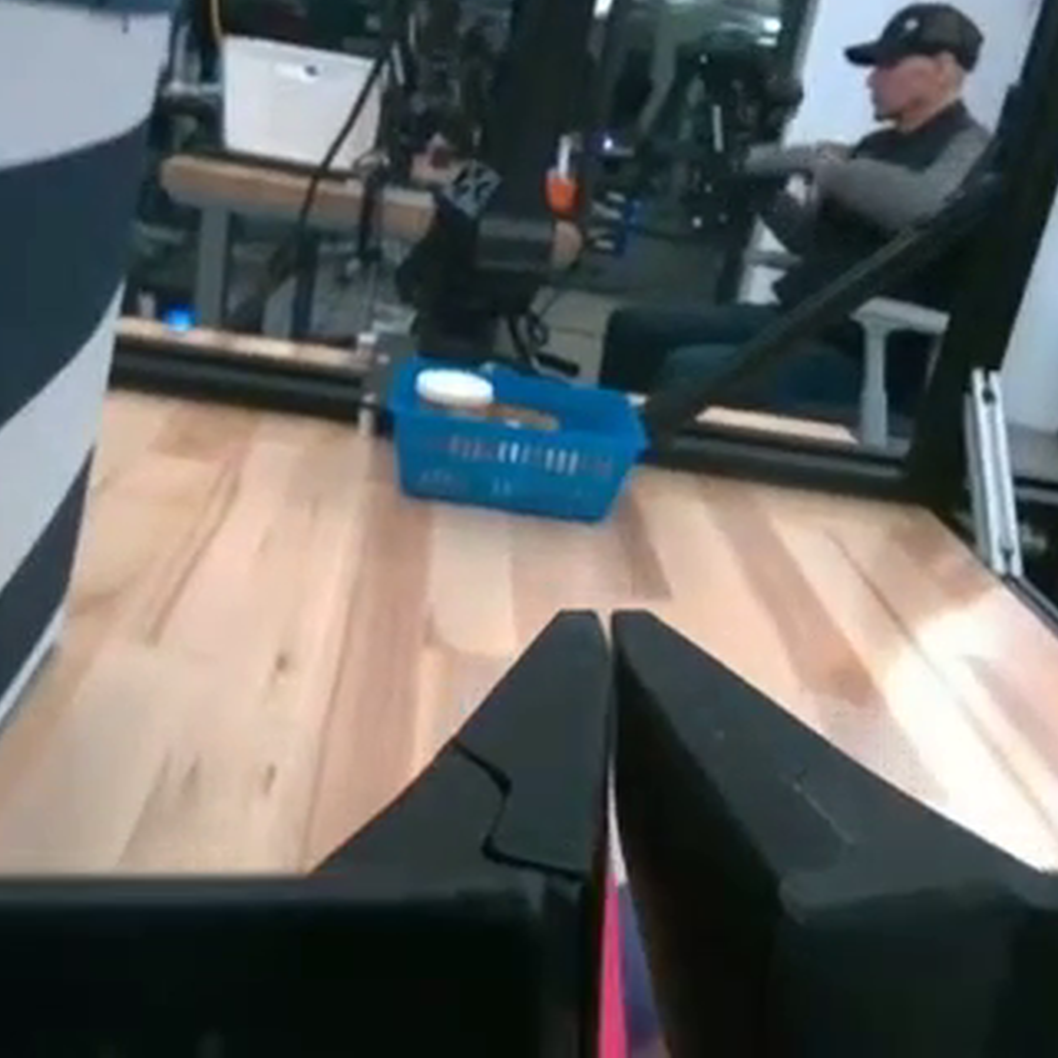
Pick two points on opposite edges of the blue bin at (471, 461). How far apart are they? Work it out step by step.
True size ~ 14.3 cm
Edges: (396, 424), (635, 459)
Size in pixels = sqrt((635 - 396)**2 + (459 - 424)**2) = 242 px
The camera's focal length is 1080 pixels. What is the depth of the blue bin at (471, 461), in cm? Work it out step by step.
Distance = focal length * true size / size in pixels = 1080 * 14.3 / 242 = 63.8 cm
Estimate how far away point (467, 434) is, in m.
0.633
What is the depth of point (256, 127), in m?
2.197
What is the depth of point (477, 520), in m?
0.634
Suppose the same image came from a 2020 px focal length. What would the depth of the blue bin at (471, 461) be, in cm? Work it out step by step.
Distance = focal length * true size / size in pixels = 2020 * 14.3 / 242 = 119.4 cm
